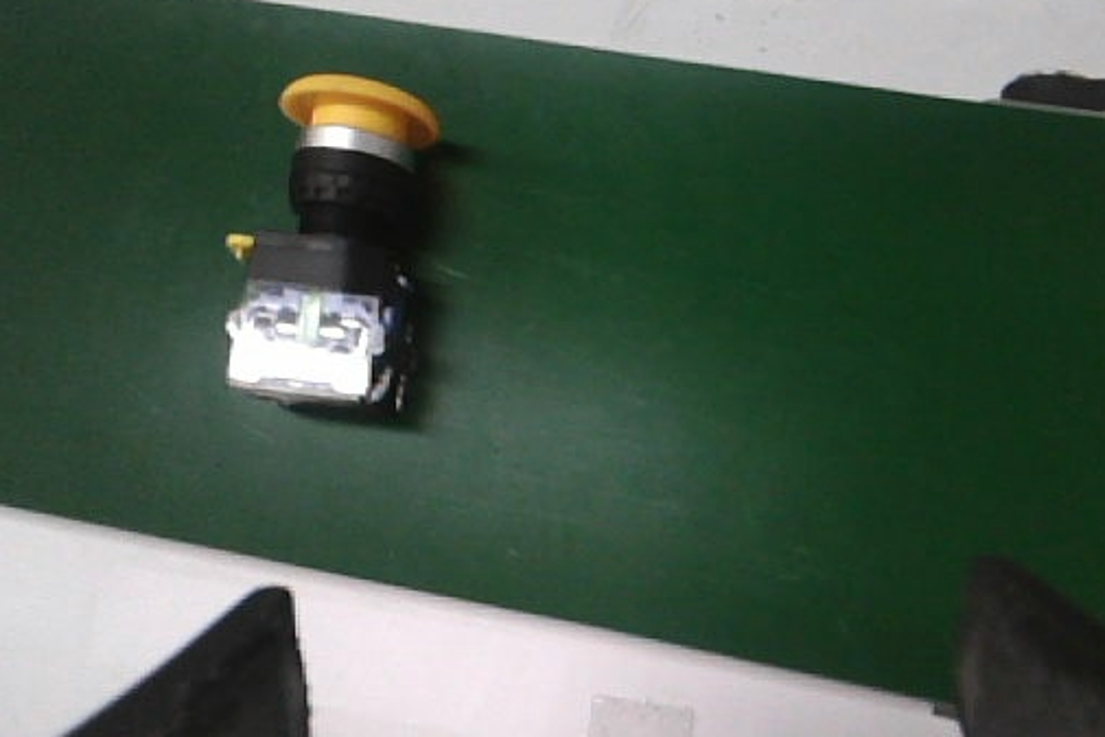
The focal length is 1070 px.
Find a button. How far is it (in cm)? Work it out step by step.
Location: (333, 246)
Opposite edges: (311, 403), (346, 75)
Span in the image = √((346 − 311)² + (403 − 75)²) = 330 px
Physical span ≈ 7.7 cm
Distance from the camera = focal length × physical span / span in the image = 1070 × 7.7 / 330 = 25.0 cm
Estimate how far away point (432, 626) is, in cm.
32.7
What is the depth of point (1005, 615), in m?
0.101
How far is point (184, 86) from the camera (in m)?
0.297
